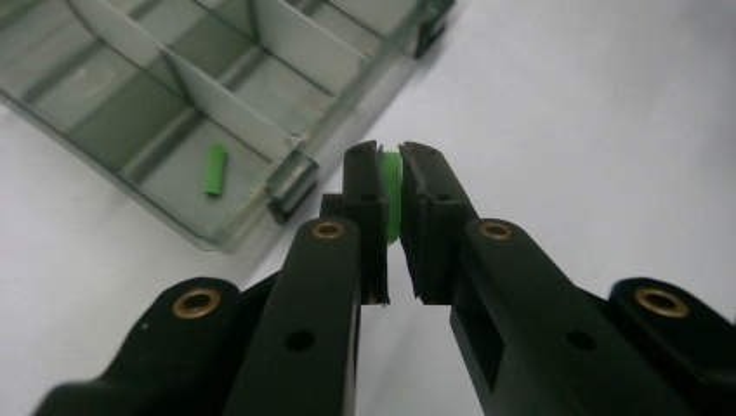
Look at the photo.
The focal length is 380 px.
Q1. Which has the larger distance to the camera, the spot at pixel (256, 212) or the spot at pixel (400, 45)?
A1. The spot at pixel (400, 45).

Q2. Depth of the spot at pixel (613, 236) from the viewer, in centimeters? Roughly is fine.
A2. Roughly 20cm.

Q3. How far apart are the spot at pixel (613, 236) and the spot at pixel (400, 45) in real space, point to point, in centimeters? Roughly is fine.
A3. Roughly 15cm.

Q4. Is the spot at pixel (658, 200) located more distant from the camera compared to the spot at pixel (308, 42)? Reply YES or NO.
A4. YES.

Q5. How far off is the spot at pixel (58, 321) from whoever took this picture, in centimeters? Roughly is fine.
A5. Roughly 15cm.

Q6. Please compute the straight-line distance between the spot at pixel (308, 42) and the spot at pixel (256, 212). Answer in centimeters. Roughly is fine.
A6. Roughly 8cm.

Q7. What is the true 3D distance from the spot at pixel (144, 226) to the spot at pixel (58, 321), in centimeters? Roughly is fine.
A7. Roughly 5cm.

